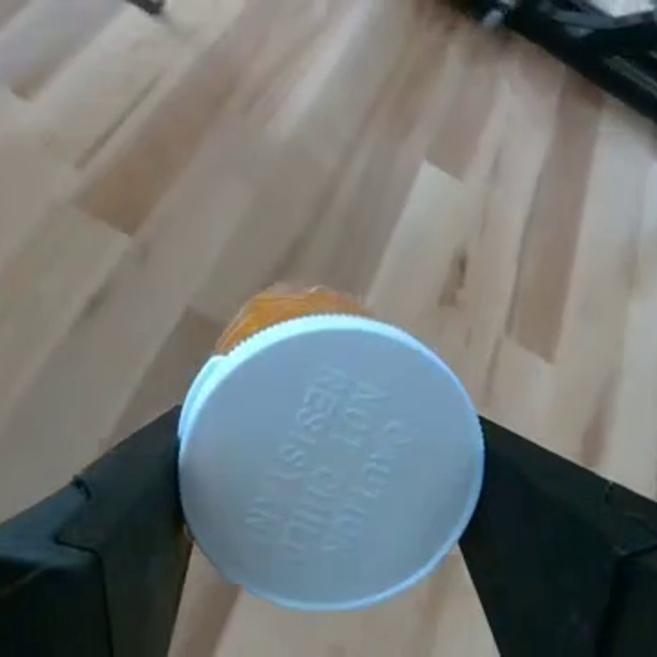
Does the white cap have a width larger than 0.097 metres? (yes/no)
no
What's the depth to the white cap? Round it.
The depth is 0.08 metres.
